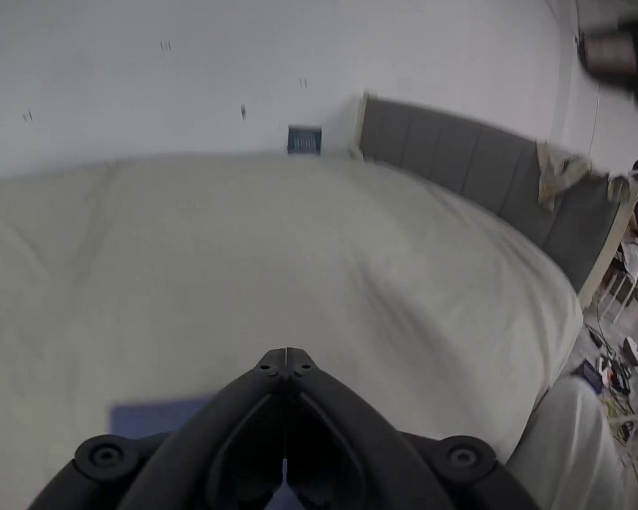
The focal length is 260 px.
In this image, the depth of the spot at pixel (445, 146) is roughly 31.1 in.
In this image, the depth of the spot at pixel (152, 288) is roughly 12.3 in.
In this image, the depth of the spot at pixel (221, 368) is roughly 10.0 in.
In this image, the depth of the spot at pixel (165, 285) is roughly 12.8 in.
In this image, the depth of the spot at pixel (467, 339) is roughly 13.8 in.
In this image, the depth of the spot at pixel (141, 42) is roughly 23.1 in.
